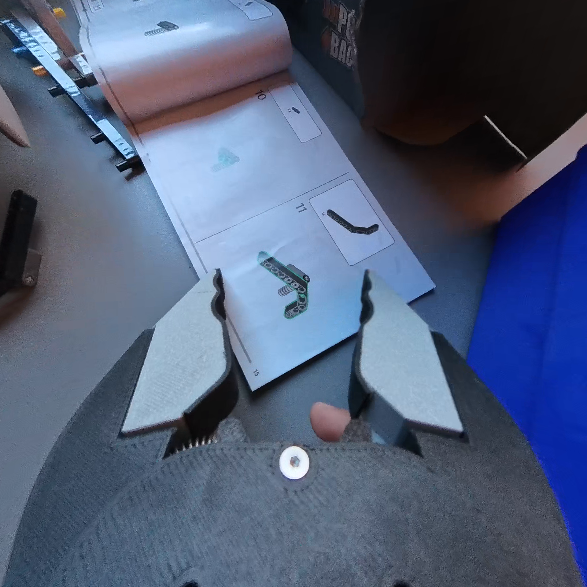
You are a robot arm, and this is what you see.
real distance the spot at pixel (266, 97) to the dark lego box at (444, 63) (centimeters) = 12.3
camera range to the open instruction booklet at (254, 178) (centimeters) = 16.9
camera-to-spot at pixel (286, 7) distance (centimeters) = 18.5
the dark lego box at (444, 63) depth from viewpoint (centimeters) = 16.6
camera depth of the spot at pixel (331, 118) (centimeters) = 18.5
